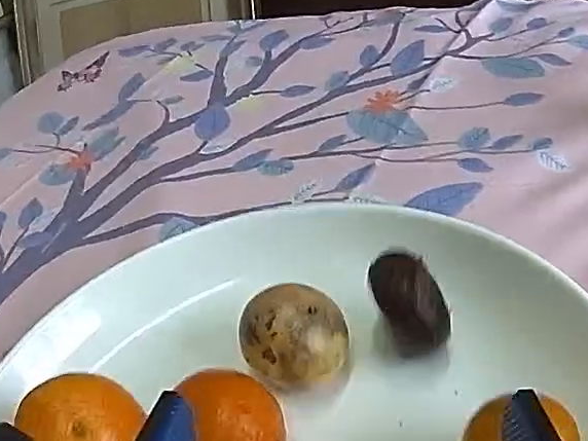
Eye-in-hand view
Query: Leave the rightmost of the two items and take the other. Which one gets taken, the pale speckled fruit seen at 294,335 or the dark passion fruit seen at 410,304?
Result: the pale speckled fruit
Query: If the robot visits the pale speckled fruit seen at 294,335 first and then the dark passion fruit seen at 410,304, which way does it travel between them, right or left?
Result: right
